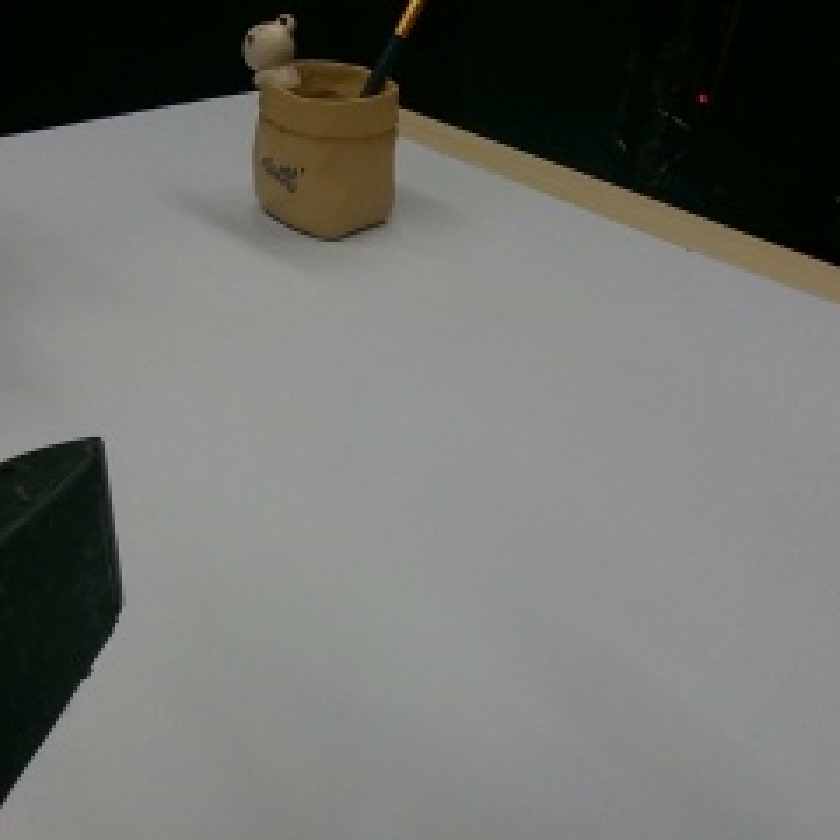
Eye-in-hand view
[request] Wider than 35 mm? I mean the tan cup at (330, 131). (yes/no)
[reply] yes
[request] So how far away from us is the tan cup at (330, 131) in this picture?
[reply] 15.3 in
